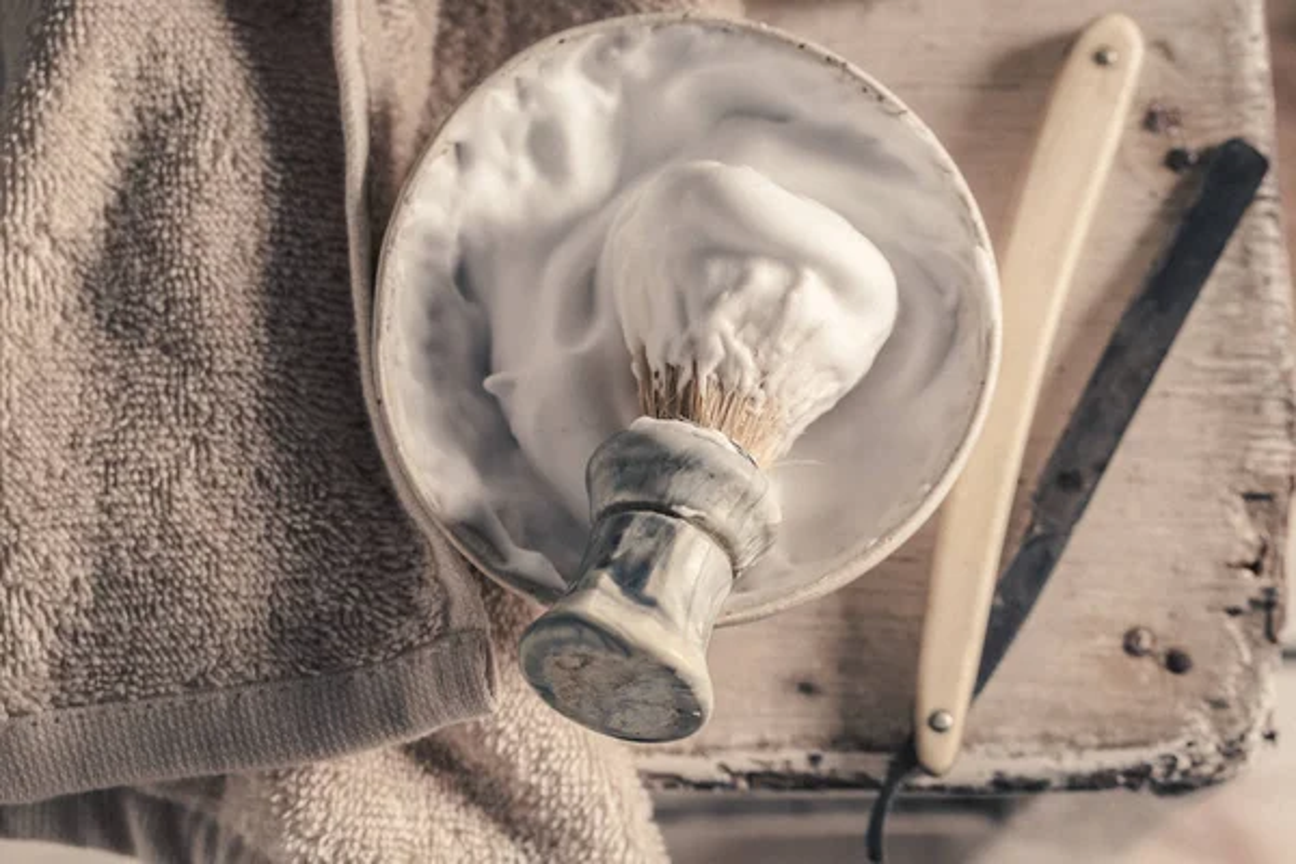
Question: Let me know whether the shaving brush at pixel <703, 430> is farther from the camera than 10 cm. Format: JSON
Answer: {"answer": true}

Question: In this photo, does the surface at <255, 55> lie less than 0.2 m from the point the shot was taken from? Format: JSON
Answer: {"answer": false}

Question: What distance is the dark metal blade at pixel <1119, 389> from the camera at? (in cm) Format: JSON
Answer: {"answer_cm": 37.9}

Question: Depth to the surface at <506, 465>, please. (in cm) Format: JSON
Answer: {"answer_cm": 31.6}

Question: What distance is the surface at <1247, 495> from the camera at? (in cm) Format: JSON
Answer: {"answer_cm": 38.0}

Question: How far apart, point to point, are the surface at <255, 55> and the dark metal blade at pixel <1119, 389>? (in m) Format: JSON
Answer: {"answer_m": 0.186}

